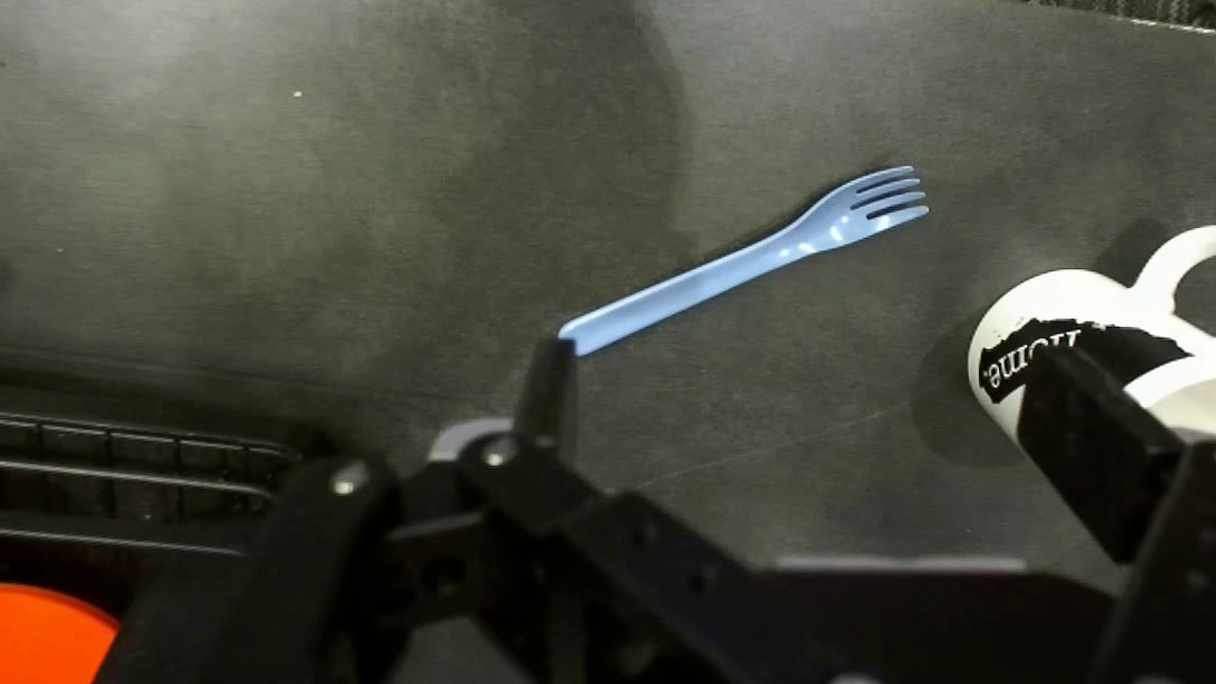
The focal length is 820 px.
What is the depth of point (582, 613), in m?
0.094
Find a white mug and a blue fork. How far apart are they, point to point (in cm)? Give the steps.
White mug: pixel (1198, 376), depth ~ 28.0 cm
Blue fork: pixel (867, 207), depth ~ 36.4 cm
Offset in the image plane ~ 11.3 cm
Depth offset = 36.4 - 28.0 = 8.4 cm
Total distance = sqrt(offset in the image plane**2 + depth offset**2) = sqrt(11.3**2 + 8.4**2) = 14.1 cm
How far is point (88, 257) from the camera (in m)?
0.356
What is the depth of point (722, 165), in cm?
35.7
